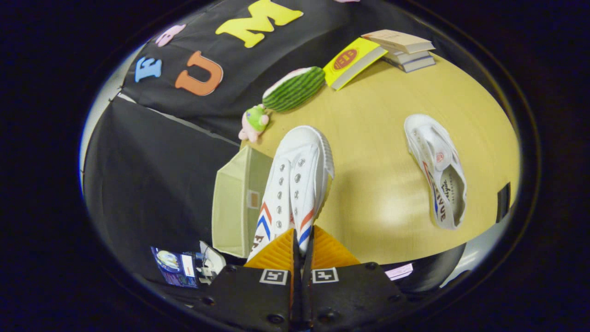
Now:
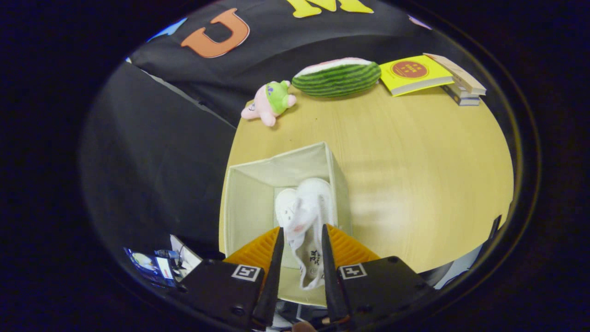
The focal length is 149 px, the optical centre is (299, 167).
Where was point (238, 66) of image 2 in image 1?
[227, 99]
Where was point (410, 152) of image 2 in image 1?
[347, 135]
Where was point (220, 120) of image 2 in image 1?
[231, 144]
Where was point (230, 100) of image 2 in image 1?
[234, 126]
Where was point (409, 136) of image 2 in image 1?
[347, 122]
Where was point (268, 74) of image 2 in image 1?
[252, 100]
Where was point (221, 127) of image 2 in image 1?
[234, 148]
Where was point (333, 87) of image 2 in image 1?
[286, 101]
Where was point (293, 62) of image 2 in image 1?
[265, 86]
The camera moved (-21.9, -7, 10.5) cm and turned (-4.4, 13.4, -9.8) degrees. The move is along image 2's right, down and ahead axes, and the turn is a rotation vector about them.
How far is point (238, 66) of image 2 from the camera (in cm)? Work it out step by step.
In image 1: (227, 99)
Lens distortion: too large to triangulate
Estimated depth ≈ 48.9 cm
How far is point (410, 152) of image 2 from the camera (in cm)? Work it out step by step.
In image 1: (347, 135)
Lens distortion: too large to triangulate
Estimated depth ≈ 28.7 cm
